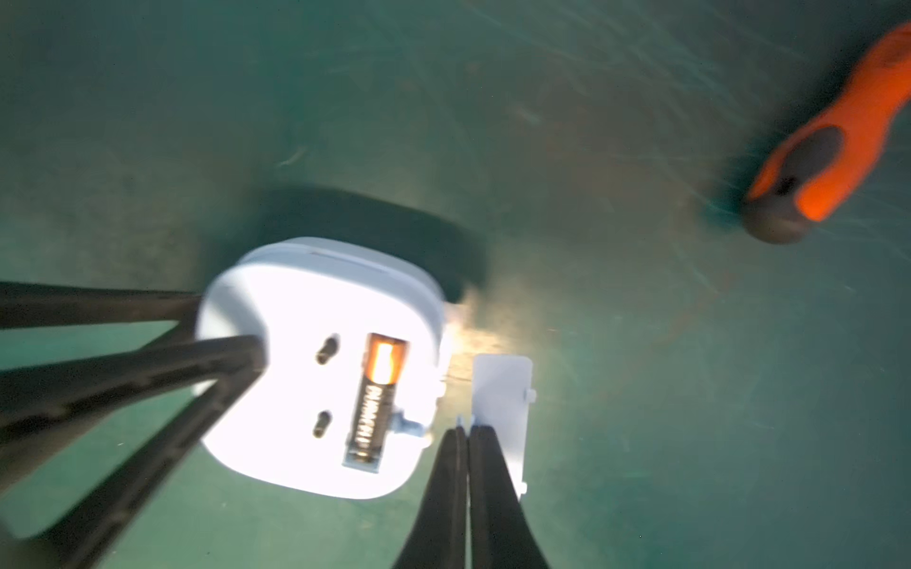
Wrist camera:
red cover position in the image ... Not visible
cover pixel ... [503, 394]
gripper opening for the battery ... 0.013 metres
